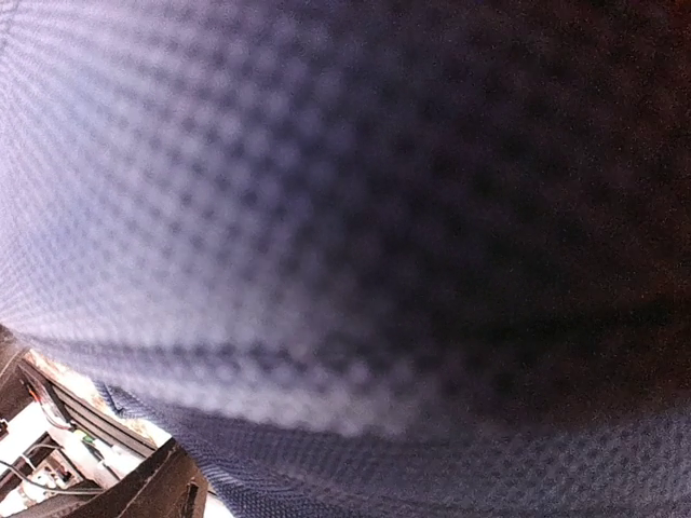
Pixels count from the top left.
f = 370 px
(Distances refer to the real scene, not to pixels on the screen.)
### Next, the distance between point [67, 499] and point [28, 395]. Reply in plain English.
Looks like 29.6cm.

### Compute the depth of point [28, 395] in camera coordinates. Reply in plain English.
The depth is 34.4cm.

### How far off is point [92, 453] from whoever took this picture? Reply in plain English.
About 35.5cm.

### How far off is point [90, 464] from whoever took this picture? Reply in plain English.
Somewhere near 45.5cm.

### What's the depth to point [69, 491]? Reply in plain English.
Depth: 46.9cm.

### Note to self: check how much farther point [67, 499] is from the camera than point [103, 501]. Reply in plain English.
I'd say 40.0cm.

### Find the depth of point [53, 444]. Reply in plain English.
It's roughly 52.0cm from the lens.

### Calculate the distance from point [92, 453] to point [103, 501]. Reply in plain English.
Looks like 44.8cm.

